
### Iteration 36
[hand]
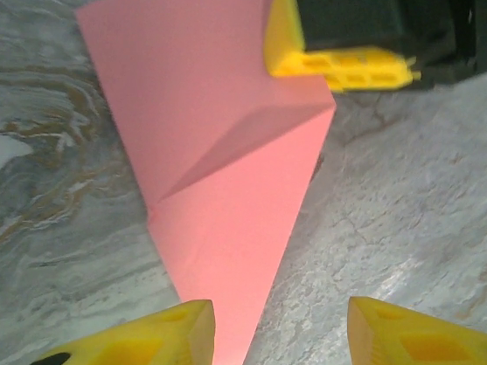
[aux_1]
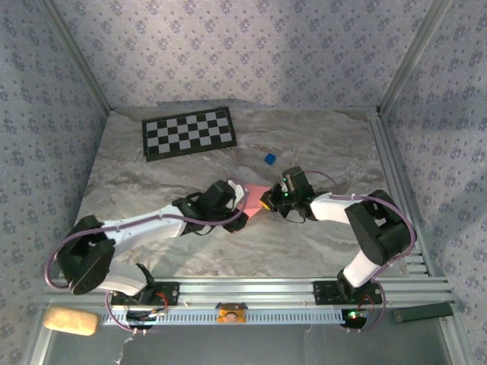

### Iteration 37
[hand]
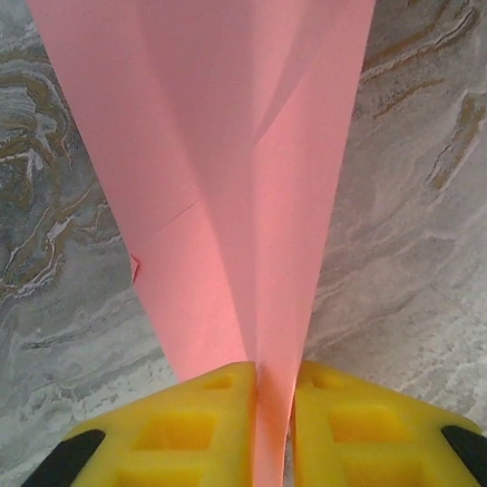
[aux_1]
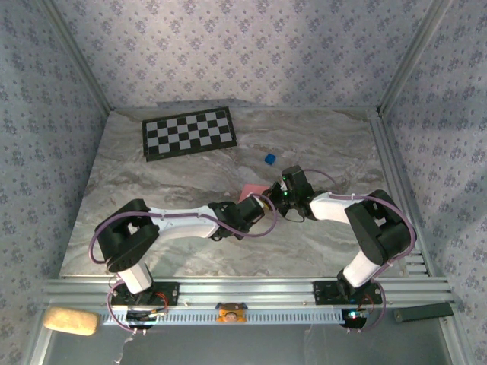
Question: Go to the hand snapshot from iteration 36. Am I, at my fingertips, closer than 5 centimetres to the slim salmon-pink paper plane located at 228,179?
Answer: No.

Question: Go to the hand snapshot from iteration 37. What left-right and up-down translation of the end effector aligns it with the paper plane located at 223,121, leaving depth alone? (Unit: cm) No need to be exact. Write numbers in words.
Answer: One centimetre left; five centimetres up.

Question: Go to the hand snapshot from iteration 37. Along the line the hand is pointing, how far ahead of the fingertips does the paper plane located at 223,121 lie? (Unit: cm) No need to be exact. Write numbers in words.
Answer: Five centimetres.

